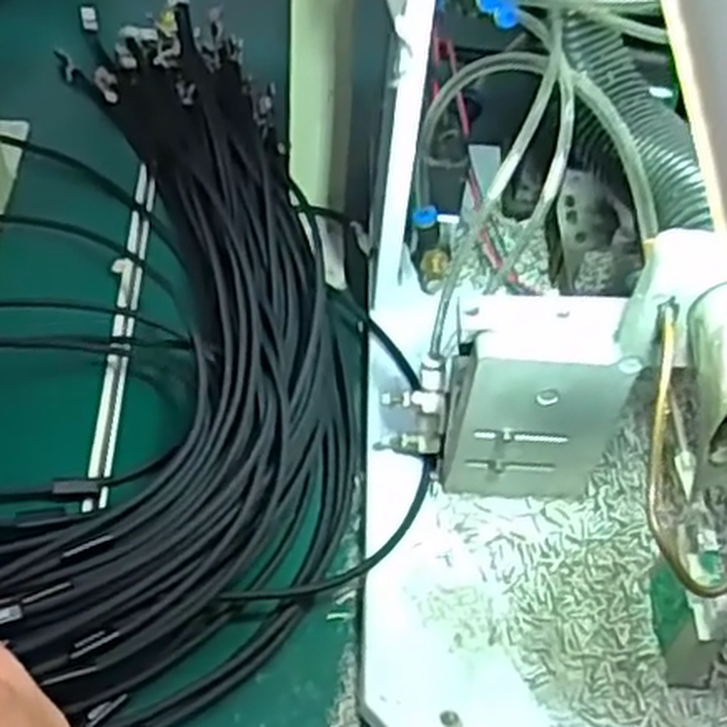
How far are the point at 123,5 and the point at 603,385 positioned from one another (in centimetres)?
48.1

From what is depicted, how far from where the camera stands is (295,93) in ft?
1.648

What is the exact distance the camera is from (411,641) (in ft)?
1.232

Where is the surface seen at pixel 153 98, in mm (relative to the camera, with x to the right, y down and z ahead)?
(-124, -155, 614)

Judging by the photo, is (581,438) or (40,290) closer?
(581,438)

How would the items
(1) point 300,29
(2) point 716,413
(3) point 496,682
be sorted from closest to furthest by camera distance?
(2) point 716,413
(3) point 496,682
(1) point 300,29

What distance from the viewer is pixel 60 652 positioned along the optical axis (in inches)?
13.74

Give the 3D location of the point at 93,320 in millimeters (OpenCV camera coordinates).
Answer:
(-135, -21, 508)

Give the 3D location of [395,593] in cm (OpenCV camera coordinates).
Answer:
(1.3, 9.1, 39.1)

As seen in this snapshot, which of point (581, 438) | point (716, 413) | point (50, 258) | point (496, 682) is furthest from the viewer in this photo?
point (50, 258)

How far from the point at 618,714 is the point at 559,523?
8.8 centimetres

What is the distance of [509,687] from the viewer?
1.193 ft

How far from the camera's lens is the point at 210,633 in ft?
1.264

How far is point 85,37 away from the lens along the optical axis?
0.677 metres

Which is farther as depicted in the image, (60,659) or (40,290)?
(40,290)

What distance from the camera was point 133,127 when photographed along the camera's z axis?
2.020ft

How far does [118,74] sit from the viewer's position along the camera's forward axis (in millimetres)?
639

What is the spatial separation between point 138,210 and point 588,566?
1.046ft

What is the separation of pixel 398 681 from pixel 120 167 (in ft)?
1.175

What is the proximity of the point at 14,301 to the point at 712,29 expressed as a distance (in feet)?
1.273

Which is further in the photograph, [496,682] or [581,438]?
[581,438]

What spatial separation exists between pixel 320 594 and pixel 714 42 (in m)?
0.258

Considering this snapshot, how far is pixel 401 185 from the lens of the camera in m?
0.449
